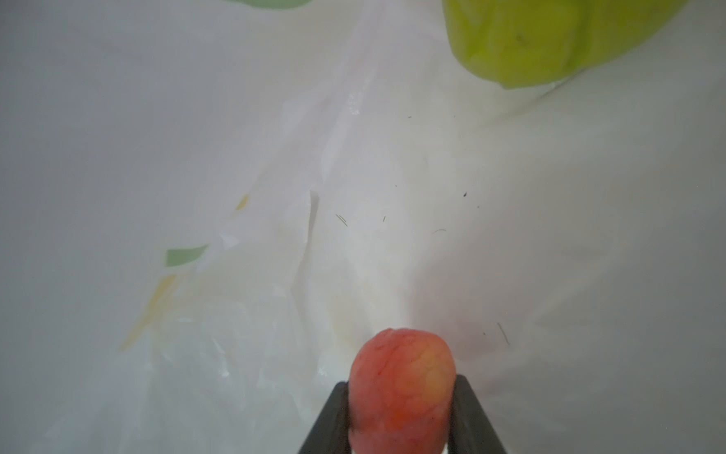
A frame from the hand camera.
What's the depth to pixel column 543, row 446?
Around 81 mm.

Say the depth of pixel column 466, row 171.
104 mm.

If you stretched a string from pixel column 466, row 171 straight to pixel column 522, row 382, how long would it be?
roughly 72 mm

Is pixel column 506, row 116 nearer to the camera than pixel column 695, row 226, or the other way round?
Pixel column 695, row 226 is closer.

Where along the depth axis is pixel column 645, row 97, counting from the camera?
68 mm, roughly.

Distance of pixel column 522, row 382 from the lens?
Looks like 87 mm.

